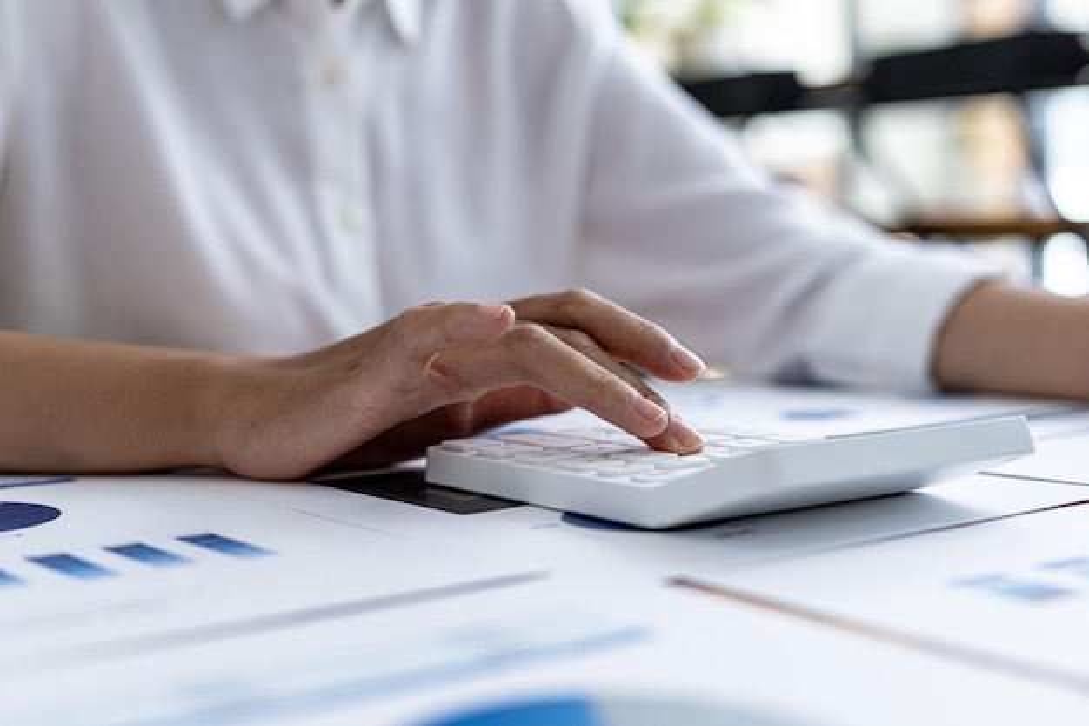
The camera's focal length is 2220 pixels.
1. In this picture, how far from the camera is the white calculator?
64.7 centimeters.
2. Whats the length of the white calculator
18.5 centimeters.
